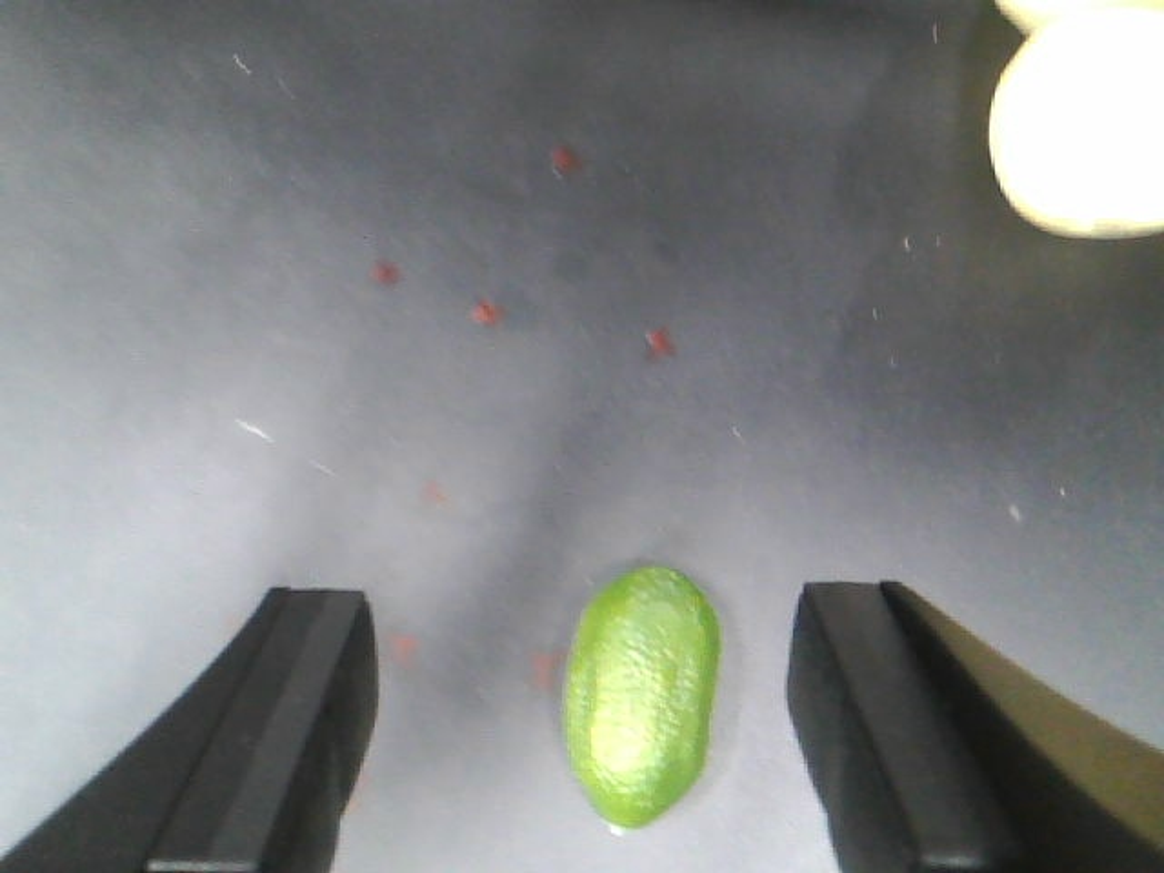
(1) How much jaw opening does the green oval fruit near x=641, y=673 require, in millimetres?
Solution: Approximately 48 millimetres.
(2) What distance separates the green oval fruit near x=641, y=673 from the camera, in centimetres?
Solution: 28.7 centimetres from the camera.
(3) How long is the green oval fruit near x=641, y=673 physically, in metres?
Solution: Approximately 0.082 metres.
